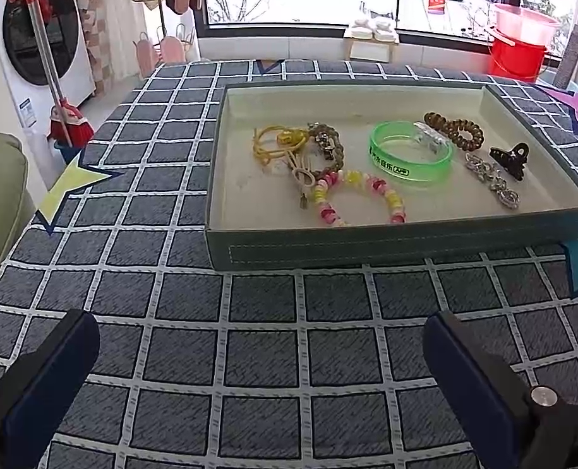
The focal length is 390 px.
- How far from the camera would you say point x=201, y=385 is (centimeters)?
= 18.3
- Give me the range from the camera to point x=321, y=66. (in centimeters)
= 47.2
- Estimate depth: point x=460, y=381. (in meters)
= 0.084
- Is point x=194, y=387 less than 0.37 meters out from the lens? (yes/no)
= Yes.
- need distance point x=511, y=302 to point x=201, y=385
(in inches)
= 7.5
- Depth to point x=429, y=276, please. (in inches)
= 9.2
